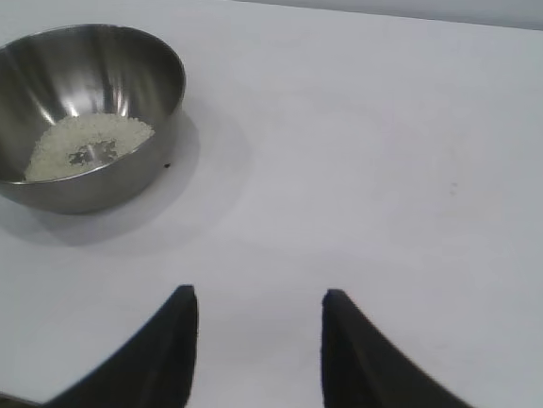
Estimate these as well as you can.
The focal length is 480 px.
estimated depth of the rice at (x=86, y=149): 37.6 cm.
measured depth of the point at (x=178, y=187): 36.2 cm.
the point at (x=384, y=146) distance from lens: 38.4 cm.
